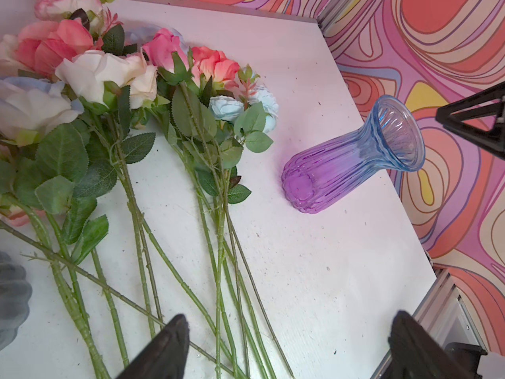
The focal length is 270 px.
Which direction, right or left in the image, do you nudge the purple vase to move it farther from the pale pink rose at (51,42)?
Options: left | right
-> right
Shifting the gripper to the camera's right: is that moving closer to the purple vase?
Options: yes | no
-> yes
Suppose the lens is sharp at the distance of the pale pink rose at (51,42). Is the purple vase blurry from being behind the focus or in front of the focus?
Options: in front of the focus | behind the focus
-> behind the focus
